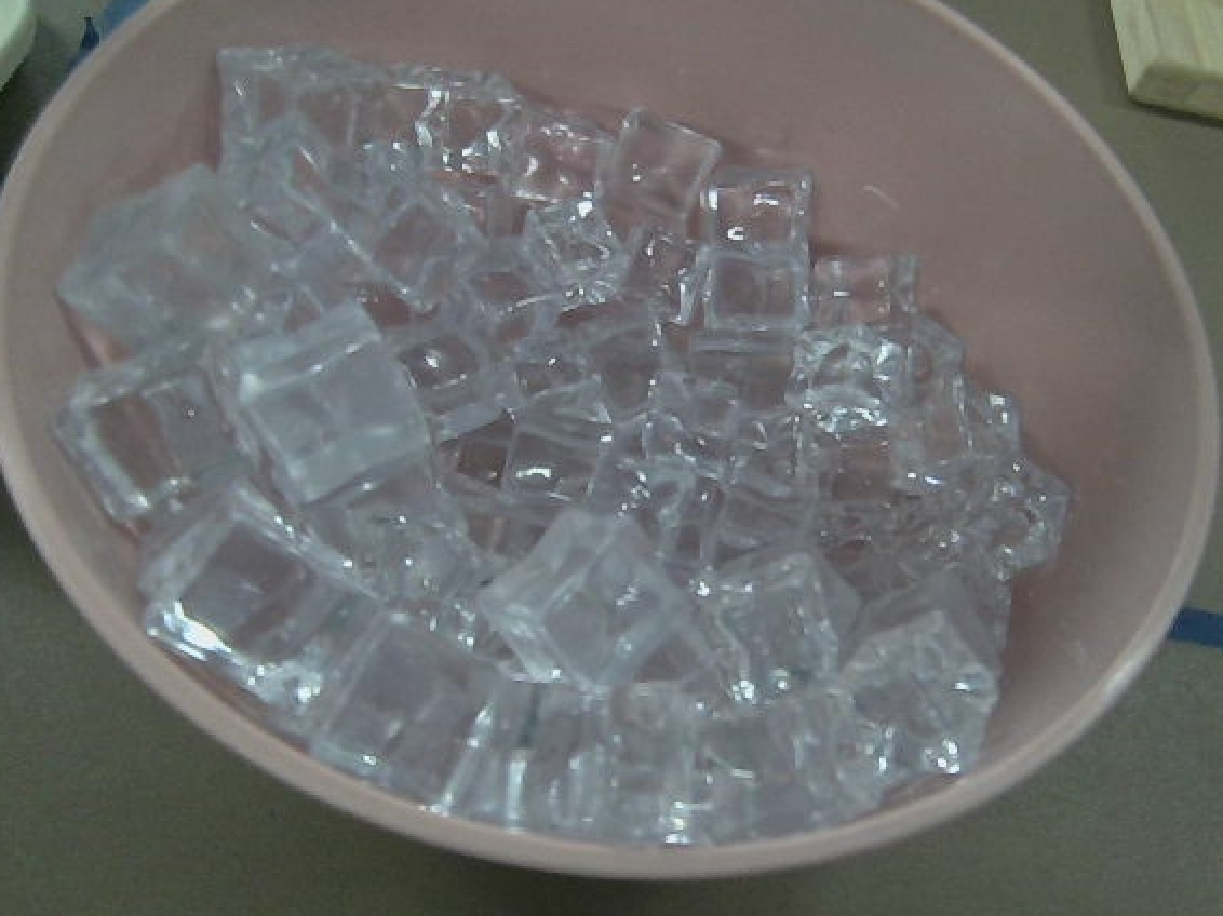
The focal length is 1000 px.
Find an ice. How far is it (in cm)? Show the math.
Position in the image: (139, 424)
Endpoints: (78, 469), (215, 401)
Size in the image = √((215 − 78)² + (469 − 401)²) = 153 px
Physical size ≈ 2.3 cm
Depth = focal length × physical size ÷ size in the image = 1000 × 2.3 ÷ 153 = 15.0 cm
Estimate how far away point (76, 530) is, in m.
0.13
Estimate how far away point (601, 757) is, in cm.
14.0
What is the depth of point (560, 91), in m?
0.24
